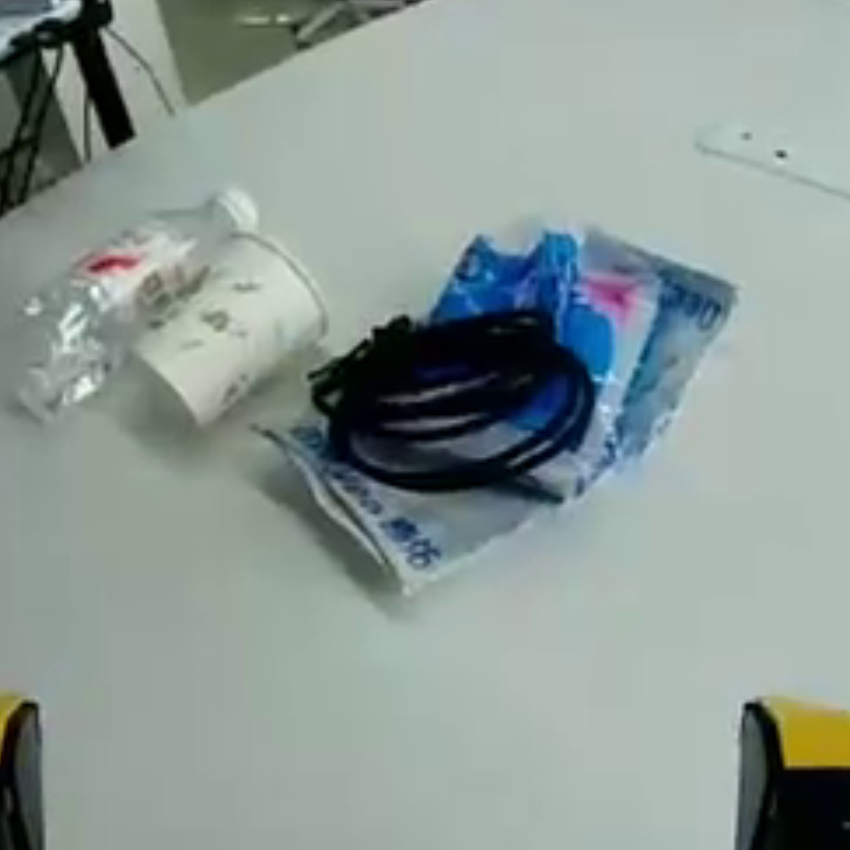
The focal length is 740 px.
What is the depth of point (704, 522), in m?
0.267
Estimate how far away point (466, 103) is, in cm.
58.0
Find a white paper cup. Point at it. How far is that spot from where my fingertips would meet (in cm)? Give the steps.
Where the fingertips would meet: pixel (432, 681), depth ~ 12.8 cm
White paper cup: pixel (253, 316), depth ~ 32.8 cm
Ahead = object depth - fingertip depth = 32.8 - 12.8 = 20.0 cm
Right of the fingertips ~ -6.4 cm
Down from the fingertips ~ -8.4 cm
Distance = sqrt(ahead**2 + right**2 + down**2) = sqrt(20.0**2 + (-6.4)**2 + (-8.4)**2) = 22.6 cm
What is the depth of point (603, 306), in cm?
33.0
